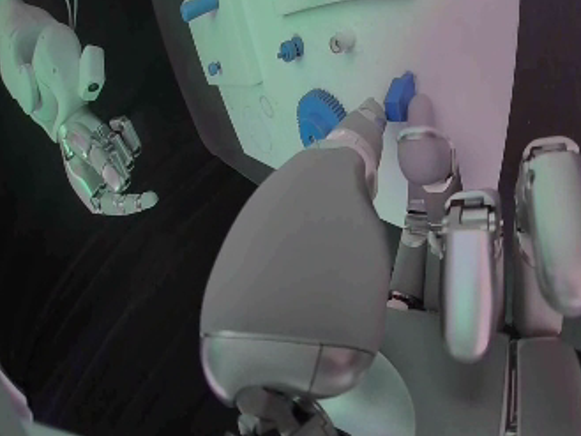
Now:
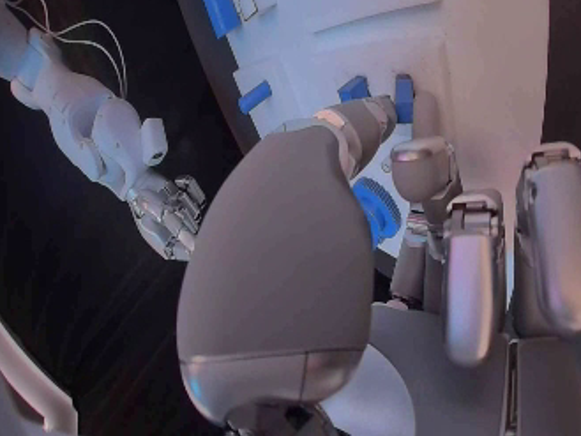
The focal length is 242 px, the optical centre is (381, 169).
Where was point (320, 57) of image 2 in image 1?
out of view
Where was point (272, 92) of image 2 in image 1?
[219, 4]
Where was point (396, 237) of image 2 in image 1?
hidden
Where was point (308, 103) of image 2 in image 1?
[255, 7]
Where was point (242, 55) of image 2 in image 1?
out of view
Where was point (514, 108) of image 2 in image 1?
out of view
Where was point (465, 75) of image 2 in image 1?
out of view
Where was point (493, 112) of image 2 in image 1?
out of view
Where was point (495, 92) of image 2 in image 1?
out of view
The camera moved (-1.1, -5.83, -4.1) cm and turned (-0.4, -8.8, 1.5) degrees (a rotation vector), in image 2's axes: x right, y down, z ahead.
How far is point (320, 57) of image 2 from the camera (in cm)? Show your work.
In image 1: out of view, so can't triangulate
Depth ≈ 17.6 cm
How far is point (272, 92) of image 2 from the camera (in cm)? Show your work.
In image 1: (219, 4)
Lens distortion: too large to triangulate
Depth ≈ 24.8 cm
